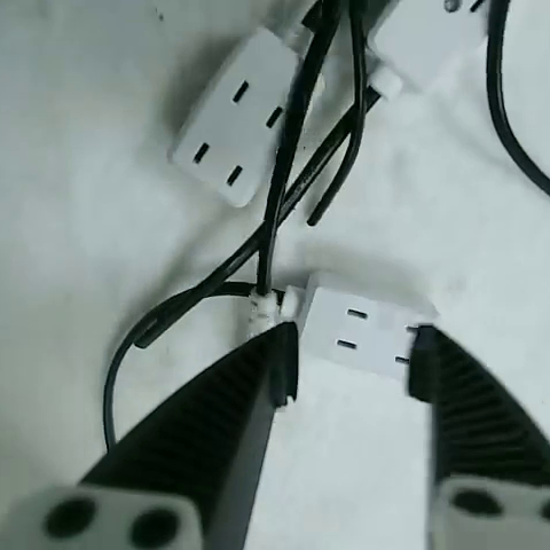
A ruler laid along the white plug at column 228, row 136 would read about 5.0 cm.
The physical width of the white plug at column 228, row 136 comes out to 2.7 cm.
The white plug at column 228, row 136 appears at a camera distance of 17.0 cm.
